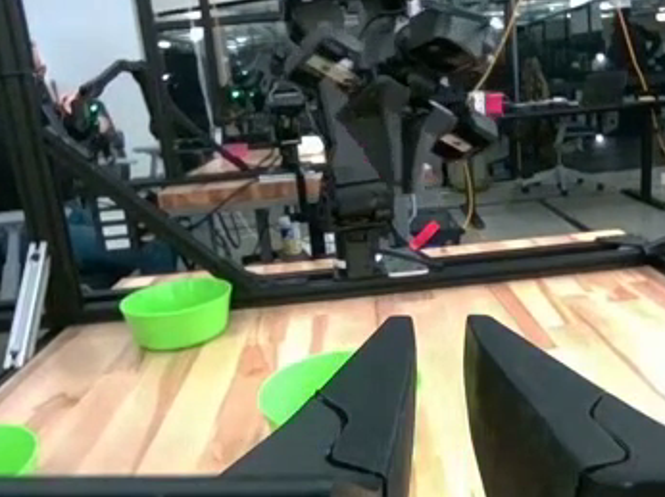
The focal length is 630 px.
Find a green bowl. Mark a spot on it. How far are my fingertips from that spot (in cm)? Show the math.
Where the fingertips would meet: pixel (451, 351), depth ≈ 10.9 cm
Green bowl: pixel (166, 331), depth ≈ 64.7 cm
Ahead = object depth - fingertip depth = 64.7 - 10.9 = 53.8 cm
Right of the fingertips ≈ -24.3 cm
Down from the fingertips ≈ 7.0 cm
Total distance = sqrt(ahead^2 + right^2 + down^2) = sqrt(53.8^2 + (-24.3)^2 + 7.0^2) = 59.4 cm
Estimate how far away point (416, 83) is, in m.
0.495
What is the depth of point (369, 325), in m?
0.686
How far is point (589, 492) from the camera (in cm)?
5.7
